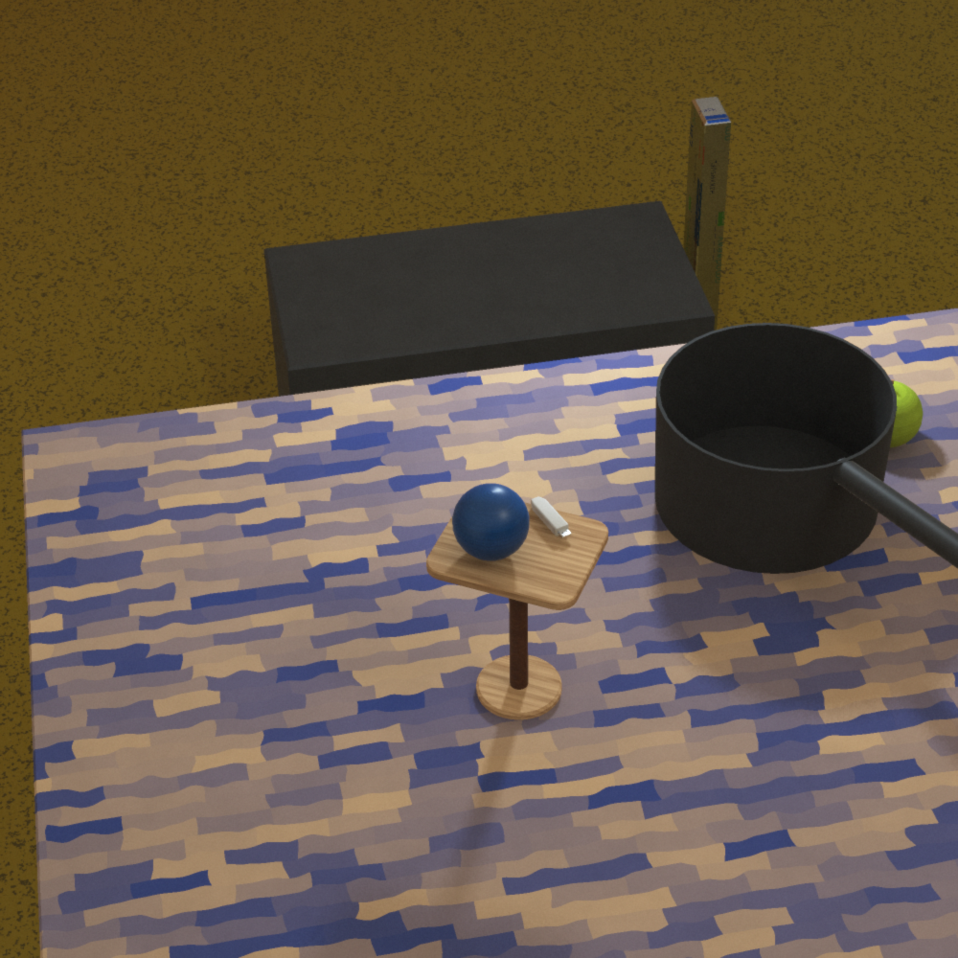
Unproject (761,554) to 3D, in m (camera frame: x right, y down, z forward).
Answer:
(0.234, 0.062, 1.734)

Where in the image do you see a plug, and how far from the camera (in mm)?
(550, 517), 1561 mm

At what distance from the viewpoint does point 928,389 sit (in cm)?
193.2

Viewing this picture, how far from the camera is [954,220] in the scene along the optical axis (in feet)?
12.513

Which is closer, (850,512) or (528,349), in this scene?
(850,512)

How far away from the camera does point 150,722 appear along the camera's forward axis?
1632 mm

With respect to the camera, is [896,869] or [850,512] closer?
[896,869]

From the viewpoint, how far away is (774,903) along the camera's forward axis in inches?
58.59

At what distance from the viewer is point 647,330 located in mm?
3016

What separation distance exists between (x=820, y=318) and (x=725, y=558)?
75.35 inches

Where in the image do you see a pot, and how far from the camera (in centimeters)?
(784, 424), 188.4 centimeters

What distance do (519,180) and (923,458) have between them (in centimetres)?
217.9

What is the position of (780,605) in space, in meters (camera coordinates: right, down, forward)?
(0.248, 0.104, 1.718)

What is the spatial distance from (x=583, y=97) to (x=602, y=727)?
2.727 meters

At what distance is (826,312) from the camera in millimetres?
3606

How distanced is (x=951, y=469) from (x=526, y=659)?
1.525 ft

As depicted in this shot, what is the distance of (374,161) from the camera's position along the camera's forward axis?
4.003m

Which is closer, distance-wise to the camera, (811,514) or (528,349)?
(811,514)

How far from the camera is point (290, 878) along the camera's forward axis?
4.963 feet
